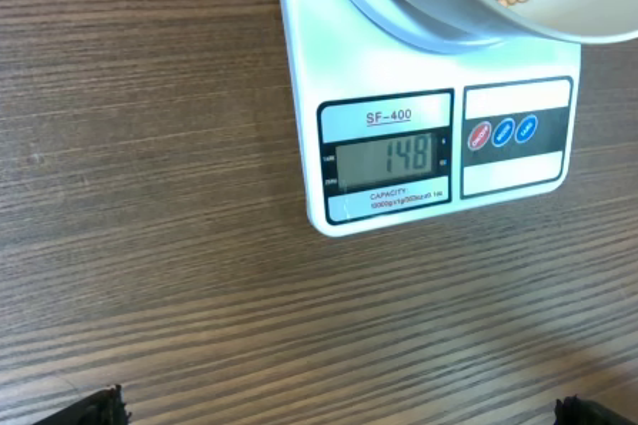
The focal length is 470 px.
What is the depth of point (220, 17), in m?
0.190
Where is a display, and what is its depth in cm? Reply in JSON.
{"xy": [376, 161], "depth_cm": 21.2}
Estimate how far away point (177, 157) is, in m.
0.197
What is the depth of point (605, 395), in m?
0.346
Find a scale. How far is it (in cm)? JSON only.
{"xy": [436, 104], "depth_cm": 21.3}
